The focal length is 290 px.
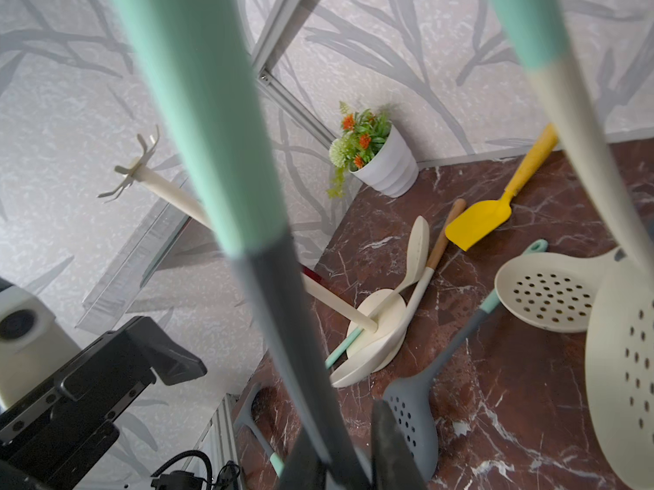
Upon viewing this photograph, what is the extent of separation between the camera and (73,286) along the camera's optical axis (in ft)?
2.26

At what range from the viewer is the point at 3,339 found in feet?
0.66

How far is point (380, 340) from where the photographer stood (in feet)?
1.53

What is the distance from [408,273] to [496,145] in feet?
0.87

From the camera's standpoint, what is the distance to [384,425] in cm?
7.8

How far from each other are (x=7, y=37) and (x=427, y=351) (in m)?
0.92

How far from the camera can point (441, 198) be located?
536 millimetres

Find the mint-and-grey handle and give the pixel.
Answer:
(272, 299)

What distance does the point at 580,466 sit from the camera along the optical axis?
0.751 ft

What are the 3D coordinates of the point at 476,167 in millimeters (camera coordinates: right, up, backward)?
(266, 128, -503)

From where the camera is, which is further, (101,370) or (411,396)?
(411,396)

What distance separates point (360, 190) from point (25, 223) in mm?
746

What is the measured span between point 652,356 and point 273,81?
32.49 inches

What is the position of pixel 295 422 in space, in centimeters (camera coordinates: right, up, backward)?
(-5.6, -30.7, -54.8)

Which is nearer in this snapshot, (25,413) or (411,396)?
(25,413)

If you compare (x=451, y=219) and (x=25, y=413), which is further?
(x=451, y=219)

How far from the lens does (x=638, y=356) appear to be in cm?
14.4

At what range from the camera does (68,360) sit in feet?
0.79
